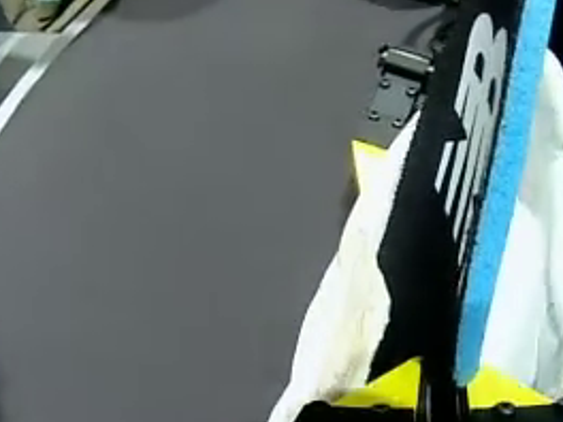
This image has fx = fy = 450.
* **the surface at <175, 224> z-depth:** 256 mm.
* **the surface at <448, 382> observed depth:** 92 mm.
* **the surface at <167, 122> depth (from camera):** 300 mm.
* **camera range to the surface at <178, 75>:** 326 mm.
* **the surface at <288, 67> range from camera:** 314 mm.
